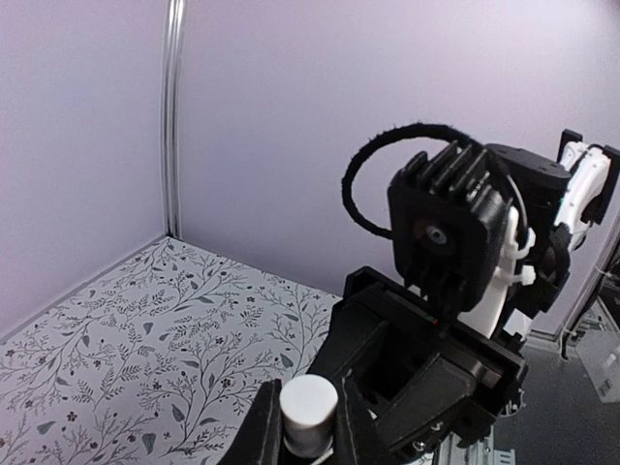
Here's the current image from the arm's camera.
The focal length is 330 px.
1. What's the depth to the surface at (434,386)? In cm, please. Roughly is fine.
11cm
2. I'm trying to figure out if the surface at (147,190) or the surface at (83,171) is closer to the camera. Which?
The surface at (83,171)
3. Is the surface at (172,189) less than 100cm away from where the picture was taken? (yes/no)
Yes
4. What's the camera's distance to the surface at (388,35)? In cm, please. Roughly is fine.
51cm
